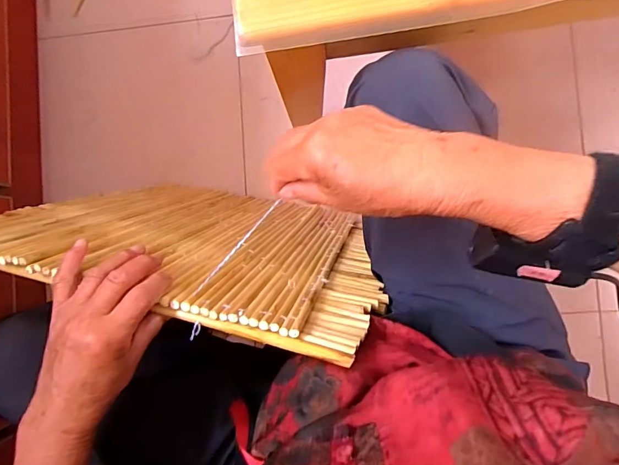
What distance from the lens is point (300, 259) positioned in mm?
480

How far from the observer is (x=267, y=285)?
39.5 centimetres

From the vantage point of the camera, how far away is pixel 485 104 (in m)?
0.391

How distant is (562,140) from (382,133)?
64.8cm

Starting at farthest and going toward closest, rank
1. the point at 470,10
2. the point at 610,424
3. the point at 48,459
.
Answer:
the point at 470,10
the point at 48,459
the point at 610,424

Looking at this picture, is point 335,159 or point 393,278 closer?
point 335,159

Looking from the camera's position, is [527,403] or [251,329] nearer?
[527,403]

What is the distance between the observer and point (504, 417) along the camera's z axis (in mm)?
232

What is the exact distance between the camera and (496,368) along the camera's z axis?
0.275 m

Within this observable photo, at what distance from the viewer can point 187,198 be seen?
695mm

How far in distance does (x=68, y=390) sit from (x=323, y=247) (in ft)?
1.056

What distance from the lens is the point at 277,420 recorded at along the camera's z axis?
358 mm

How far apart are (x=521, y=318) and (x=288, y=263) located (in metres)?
0.227

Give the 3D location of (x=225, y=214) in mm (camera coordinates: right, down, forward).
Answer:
(-126, -27, 619)

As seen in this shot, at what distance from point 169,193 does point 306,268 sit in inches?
14.00

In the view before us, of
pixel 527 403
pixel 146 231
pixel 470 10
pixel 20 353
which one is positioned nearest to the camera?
pixel 527 403

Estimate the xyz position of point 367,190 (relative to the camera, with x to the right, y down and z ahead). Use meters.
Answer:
(0.035, -0.026, 0.258)

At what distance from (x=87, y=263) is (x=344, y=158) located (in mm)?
239

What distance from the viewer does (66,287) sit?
327 mm

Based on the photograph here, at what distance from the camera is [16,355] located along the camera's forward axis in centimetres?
40.4

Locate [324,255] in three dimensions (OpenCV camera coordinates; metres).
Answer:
(0.017, 0.027, 0.507)

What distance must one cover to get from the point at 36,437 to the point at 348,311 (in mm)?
265
